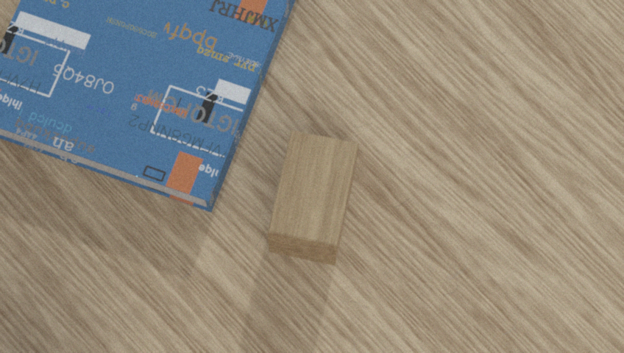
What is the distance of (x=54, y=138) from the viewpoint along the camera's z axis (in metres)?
0.781

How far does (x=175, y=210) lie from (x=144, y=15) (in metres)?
0.117

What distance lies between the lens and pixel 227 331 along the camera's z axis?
0.774 m

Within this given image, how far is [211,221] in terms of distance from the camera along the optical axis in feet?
2.600

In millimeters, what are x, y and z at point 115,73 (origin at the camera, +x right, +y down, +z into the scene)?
(-114, -60, 793)

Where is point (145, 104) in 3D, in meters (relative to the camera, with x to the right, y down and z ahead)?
(-0.096, -0.042, 0.788)

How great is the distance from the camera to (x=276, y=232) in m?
0.743

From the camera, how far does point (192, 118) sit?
0.785 meters

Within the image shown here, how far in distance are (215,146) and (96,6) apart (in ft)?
0.369

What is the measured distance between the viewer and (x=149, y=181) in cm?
78.4

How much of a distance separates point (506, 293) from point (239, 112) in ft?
0.607

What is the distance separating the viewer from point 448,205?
79.6cm

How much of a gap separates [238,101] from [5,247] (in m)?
0.158

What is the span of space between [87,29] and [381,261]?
8.61 inches

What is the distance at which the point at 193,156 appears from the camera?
2.555 feet

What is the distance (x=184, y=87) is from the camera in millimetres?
791

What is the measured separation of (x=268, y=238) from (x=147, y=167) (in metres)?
0.083

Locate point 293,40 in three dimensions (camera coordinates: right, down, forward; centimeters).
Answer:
(-1.1, -8.3, 82.6)
